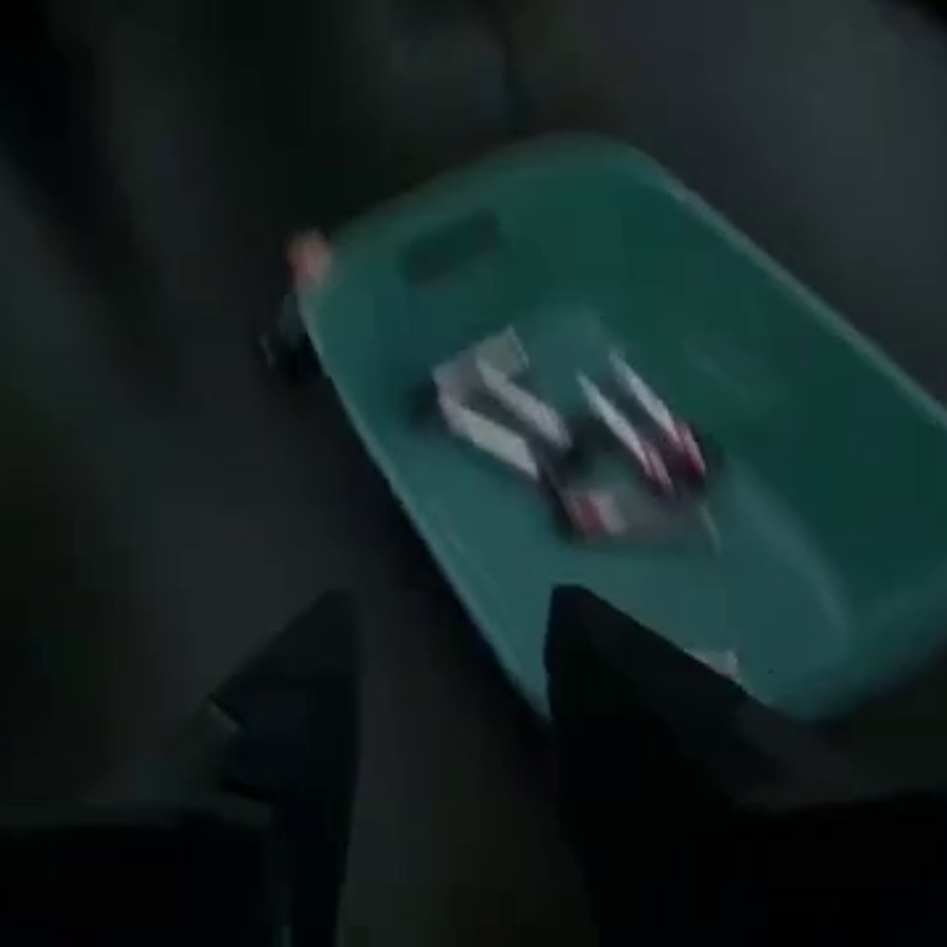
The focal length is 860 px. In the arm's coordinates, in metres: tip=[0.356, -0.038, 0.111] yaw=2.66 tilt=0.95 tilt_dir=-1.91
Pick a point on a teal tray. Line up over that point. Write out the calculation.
Teal tray: at (848, 564)
Going straight down, the gripper lands at: (497, 822)
Gap right in the image ≈ 0.093 m
Gap up in the image ≈ 0.054 m
Image right, in the arm's axes = (cos(yaw), sin(yaw)) = (cos(2.66), sin(2.66)) = (-0.886, 0.463)
Image up, in the arm's axes = (-sin(yaw), cos(yaw)) = (-0.463, -0.886)
Move = gap right × image right + gap up × image up = 0.093 × (-0.886, 0.463) + 0.054 × (-0.463, -0.886) = (-0.107, -0.005) m
New position = tip + move = (0.356, -0.038) + (-0.107, -0.005) = (0.249, -0.043) m
Length of the move = √((-0.107)² + (-0.005)²) = 0.107 m
Lined up before the move (within 0.02 m)? 0.107 ≥ 0.02, so no
